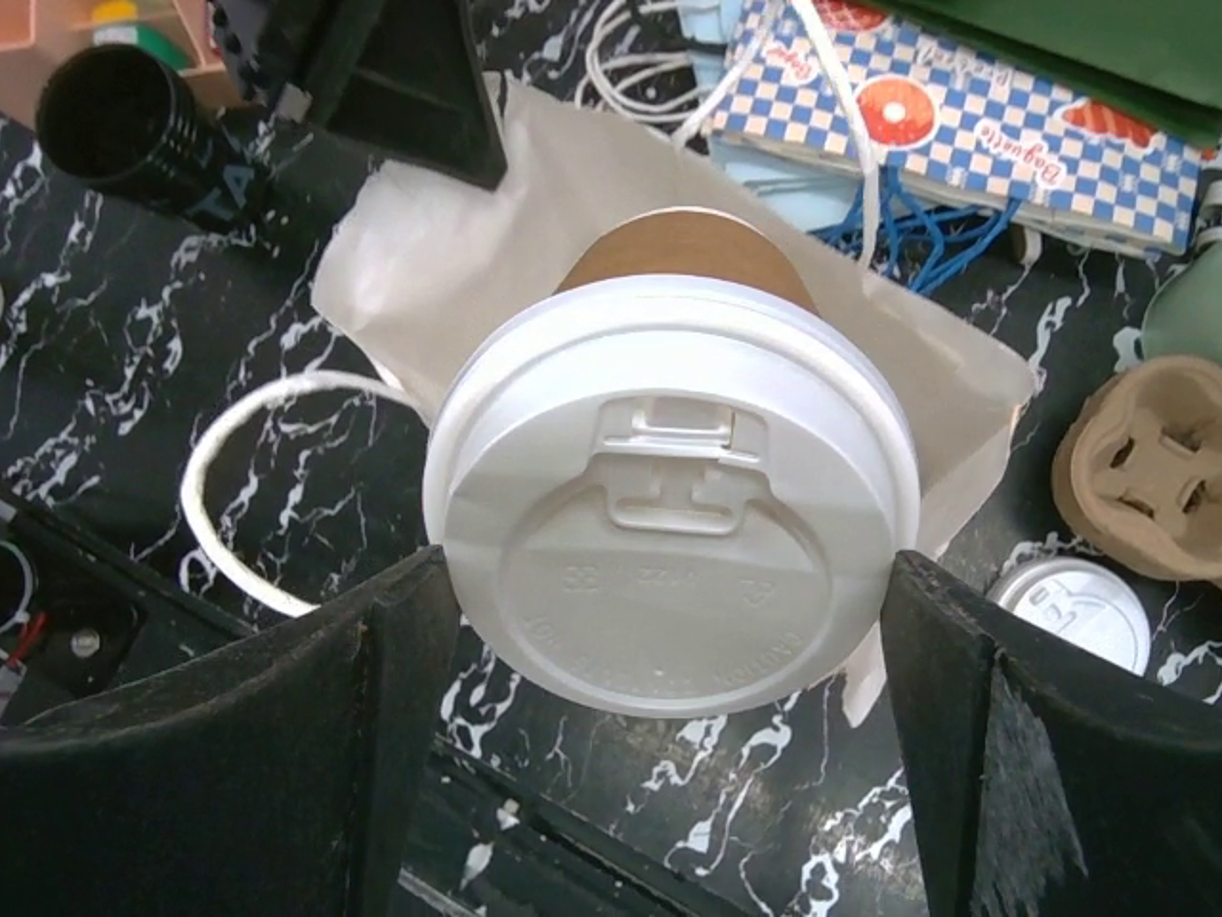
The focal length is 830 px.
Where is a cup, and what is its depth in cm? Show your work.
Position in the image: (128, 134)
Edges: (123, 197), (186, 85)
Size in the image = √((186 − 123)² + (197 − 85)²) = 129 px
Real size ≈ 7.6 cm
Distance from the camera = focal length × real size / size in the image = 830 × 7.6 / 129 = 48.9 cm
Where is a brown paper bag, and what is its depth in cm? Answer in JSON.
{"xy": [449, 256], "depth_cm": 31.8}
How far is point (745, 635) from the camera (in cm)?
15.0
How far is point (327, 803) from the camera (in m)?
0.09
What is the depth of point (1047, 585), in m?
0.46
